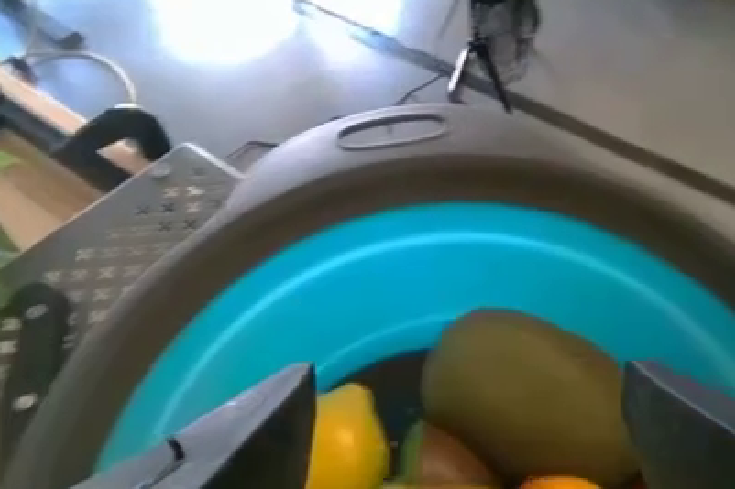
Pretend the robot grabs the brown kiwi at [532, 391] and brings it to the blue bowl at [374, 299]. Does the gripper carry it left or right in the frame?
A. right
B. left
B
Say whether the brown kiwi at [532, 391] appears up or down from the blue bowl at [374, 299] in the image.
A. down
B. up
A
